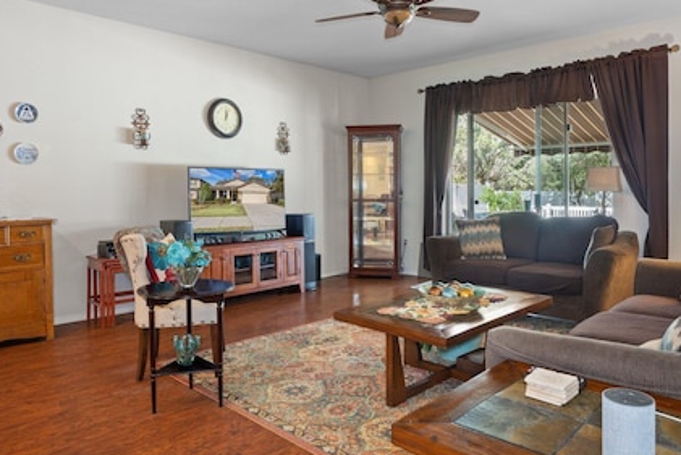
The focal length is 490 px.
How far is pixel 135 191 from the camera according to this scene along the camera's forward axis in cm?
474

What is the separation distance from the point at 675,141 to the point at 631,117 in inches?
17.1

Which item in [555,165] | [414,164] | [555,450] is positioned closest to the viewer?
[555,450]

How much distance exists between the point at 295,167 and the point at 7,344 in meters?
3.47

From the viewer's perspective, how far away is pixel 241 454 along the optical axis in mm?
2196

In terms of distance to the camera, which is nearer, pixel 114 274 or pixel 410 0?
pixel 410 0

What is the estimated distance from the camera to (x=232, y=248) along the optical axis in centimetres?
492

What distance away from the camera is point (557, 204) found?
5.41 m

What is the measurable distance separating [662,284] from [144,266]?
330cm

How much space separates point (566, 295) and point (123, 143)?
4.15 meters

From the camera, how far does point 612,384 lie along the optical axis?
57.0 inches

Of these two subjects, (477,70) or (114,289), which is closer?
(114,289)

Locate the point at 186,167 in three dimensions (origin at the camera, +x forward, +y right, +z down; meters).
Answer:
(5.06, -1.59, -0.63)

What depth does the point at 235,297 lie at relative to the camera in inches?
207

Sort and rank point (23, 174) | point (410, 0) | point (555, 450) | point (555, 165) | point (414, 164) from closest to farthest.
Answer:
1. point (555, 450)
2. point (410, 0)
3. point (23, 174)
4. point (555, 165)
5. point (414, 164)

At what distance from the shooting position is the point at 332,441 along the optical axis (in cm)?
228

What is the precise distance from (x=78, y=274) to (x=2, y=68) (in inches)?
71.3

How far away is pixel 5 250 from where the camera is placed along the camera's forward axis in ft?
11.8

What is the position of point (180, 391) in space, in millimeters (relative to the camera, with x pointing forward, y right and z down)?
(2874, -915, 927)

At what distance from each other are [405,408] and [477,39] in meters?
3.97

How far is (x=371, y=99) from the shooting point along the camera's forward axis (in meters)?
6.99

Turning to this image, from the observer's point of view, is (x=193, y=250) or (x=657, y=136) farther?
(x=657, y=136)

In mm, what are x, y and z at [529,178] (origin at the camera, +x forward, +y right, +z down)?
(5620, 2169, -567)
